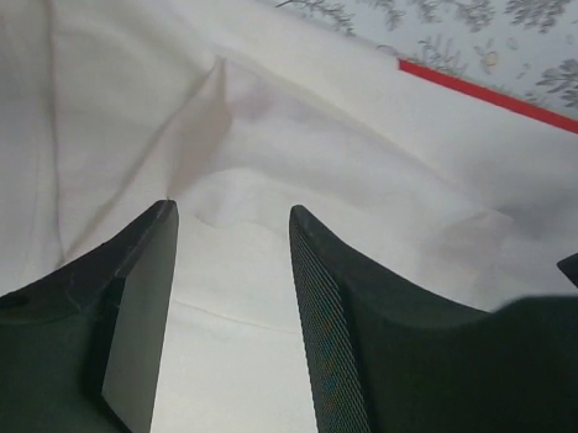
**Which vertical edge of the picture, right or left, is furthest from the red strip seen at x=423, y=72?**
left

**To centre the white cloth seen at x=124, y=83 in view, should the wrist camera pan right or left?**
left

**Assuming grippers parked at each side edge of the image and the closer one picks things up, will the right gripper pick up the white cloth seen at x=124, y=83?**
no

